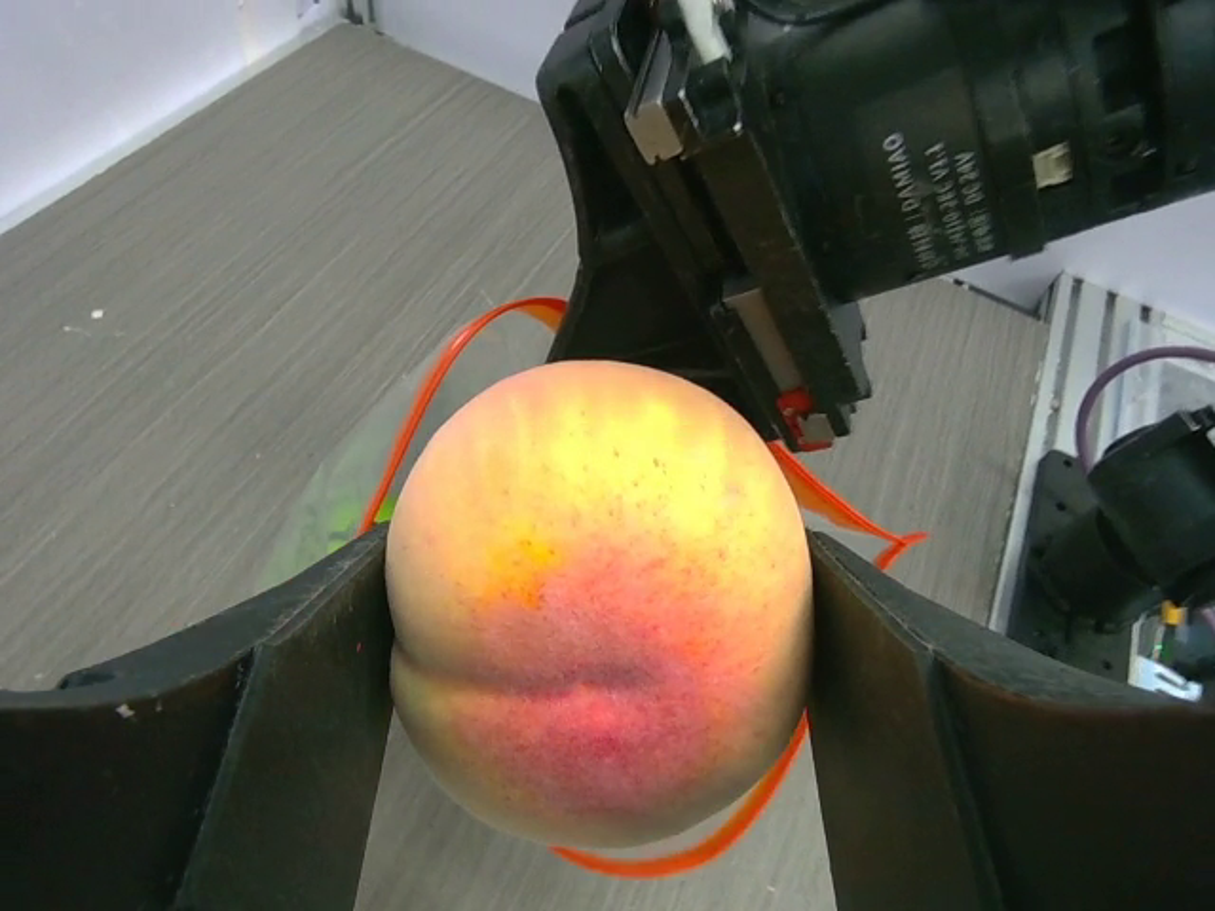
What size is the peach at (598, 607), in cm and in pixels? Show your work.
True span ≈ 7.5 cm
Opposite edges: (598, 361), (598, 847)
Span in pixels = 847 − 361 = 486 px
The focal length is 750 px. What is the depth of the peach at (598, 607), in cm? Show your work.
Depth = focal length × true span ÷ span in pixels = 750 × 7.5 ÷ 486 = 11.6 cm
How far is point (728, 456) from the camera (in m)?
0.115
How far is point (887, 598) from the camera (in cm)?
10.4
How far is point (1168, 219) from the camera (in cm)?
58.6
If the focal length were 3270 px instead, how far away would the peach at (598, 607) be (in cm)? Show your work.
Depth = focal length × true span ÷ span in pixels = 3270 × 7.5 ÷ 486 = 50.5 cm
